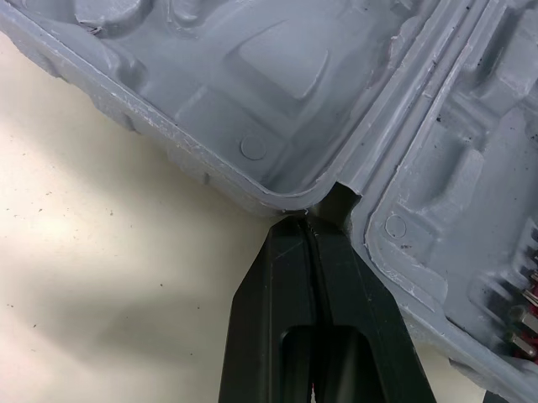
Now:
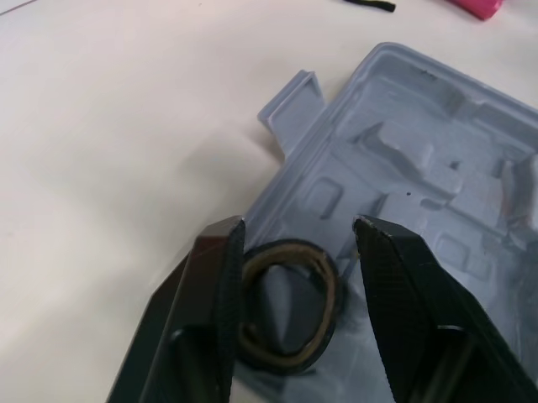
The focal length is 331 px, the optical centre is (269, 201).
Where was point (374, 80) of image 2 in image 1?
out of view
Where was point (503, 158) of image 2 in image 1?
out of view
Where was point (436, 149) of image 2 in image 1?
out of view
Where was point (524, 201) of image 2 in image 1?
out of view
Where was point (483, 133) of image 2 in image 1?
out of view
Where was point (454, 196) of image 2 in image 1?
out of view
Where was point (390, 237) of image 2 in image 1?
on the gripper
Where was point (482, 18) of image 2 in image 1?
out of view
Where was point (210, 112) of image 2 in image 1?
out of view
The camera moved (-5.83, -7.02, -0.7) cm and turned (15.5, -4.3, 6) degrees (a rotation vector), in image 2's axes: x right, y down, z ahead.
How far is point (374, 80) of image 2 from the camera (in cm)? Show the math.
Same point in image 1: out of view, so can't triangulate
Depth by eye ≈ 19.7 cm
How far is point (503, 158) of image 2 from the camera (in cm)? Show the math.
Same point in image 1: out of view, so can't triangulate
Depth by eye ≈ 18.1 cm
